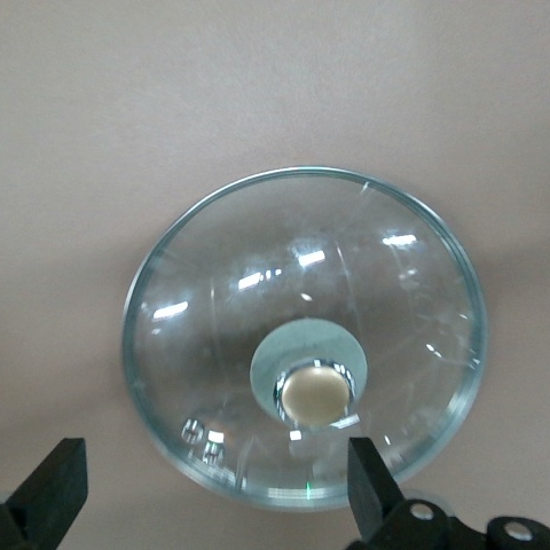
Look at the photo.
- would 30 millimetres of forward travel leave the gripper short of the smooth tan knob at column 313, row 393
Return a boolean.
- True
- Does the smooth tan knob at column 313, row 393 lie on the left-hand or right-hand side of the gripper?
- Right
